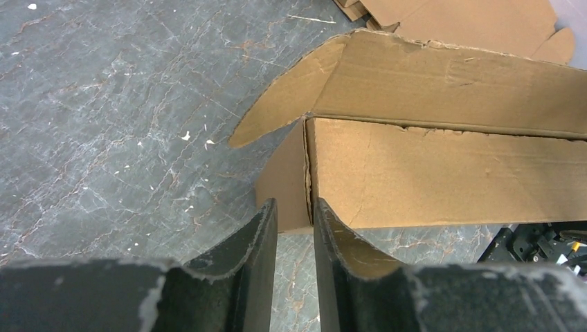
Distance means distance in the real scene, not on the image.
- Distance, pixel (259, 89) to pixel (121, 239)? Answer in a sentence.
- The distance of pixel (259, 89) from pixel (121, 239) is about 216 mm.
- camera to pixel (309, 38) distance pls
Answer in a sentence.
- From the lens, pixel (309, 38) is about 393 mm away.
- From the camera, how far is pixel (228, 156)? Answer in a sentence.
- The z-distance from the camera to pixel (228, 156) is 330 mm.
